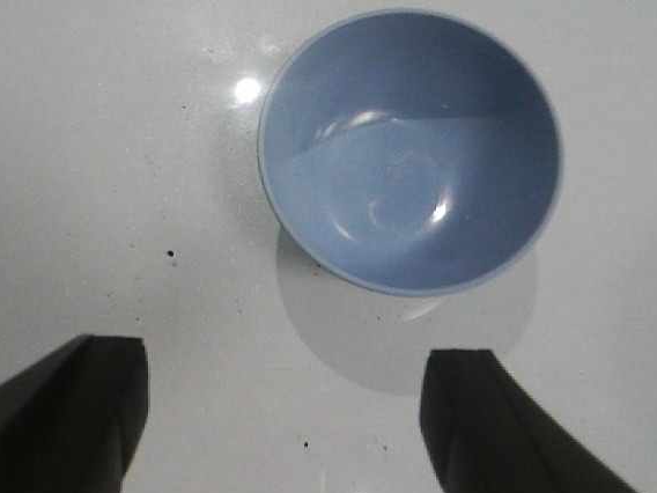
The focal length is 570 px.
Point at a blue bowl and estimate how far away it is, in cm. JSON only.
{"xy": [410, 144], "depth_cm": 31.1}
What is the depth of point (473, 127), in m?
0.30
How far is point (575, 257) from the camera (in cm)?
29.9
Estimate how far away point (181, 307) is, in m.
0.29
